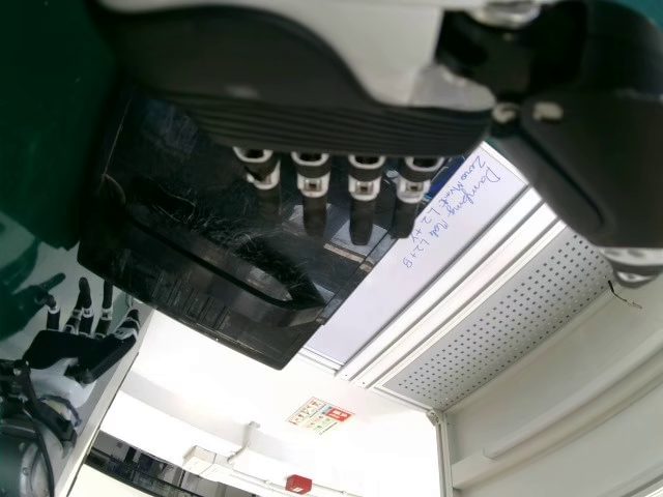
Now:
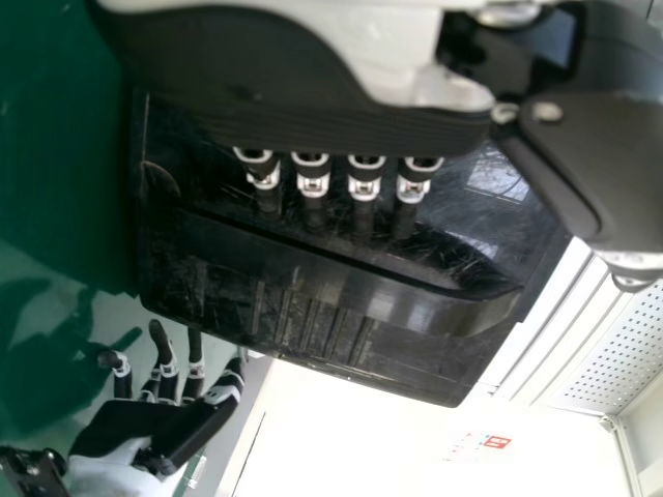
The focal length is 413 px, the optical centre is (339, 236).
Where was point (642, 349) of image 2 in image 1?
[471, 361]
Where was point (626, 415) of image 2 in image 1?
[450, 414]
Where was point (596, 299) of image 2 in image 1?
[434, 312]
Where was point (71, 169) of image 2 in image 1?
[50, 172]
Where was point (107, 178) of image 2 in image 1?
[68, 176]
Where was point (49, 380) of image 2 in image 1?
[4, 308]
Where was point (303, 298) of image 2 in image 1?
[185, 278]
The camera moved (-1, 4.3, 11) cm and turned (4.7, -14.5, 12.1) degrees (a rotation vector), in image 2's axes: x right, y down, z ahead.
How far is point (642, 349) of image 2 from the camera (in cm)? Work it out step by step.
Match in image 1: (471, 361)
Lens distortion: too large to triangulate
Estimated depth ~ 59.1 cm
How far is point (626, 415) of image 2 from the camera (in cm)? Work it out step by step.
Match in image 1: (450, 414)
Lens distortion: too large to triangulate
Estimated depth ~ 65.7 cm
